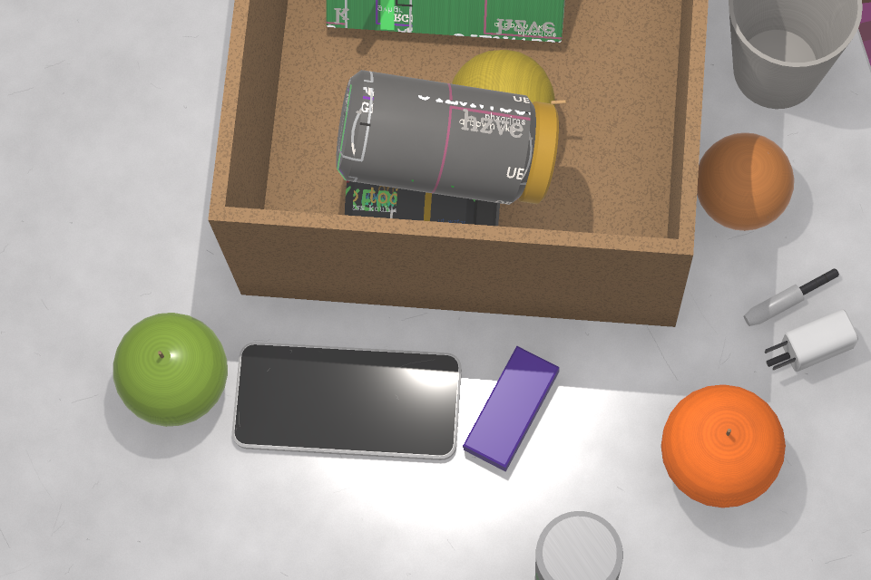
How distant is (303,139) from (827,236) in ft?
1.220

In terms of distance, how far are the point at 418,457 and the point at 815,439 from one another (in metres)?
0.267

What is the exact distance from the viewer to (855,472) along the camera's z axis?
4.921 feet

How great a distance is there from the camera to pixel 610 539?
4.458 ft

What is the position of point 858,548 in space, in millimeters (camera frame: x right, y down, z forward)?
(281, 172, 1486)

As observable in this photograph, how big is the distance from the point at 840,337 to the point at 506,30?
31.5 centimetres

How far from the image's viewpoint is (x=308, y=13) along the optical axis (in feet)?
5.260

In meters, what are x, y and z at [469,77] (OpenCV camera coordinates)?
(0.023, -0.142, 1.496)

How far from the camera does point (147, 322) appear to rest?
4.875 ft

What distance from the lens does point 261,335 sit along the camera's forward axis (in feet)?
5.058

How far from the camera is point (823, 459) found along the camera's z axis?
4.932 feet

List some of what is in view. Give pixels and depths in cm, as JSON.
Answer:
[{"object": "plug", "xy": [786, 299], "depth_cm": 152.2}, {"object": "block", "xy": [511, 409], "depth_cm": 150.3}]

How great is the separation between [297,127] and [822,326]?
0.392 m

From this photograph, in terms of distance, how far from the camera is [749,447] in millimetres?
1434

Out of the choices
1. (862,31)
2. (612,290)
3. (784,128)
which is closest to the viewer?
(612,290)

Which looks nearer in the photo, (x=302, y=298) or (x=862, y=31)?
(x=302, y=298)

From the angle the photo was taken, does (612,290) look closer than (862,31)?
Yes

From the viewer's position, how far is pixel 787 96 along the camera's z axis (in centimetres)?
153.8
